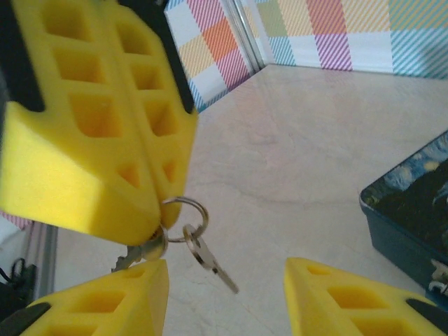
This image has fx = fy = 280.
end effector to the starry tin seen at (413, 203) axial: 4.8 inches.
the starry tin seen at (413, 203) horizontal side vs hand: Right.
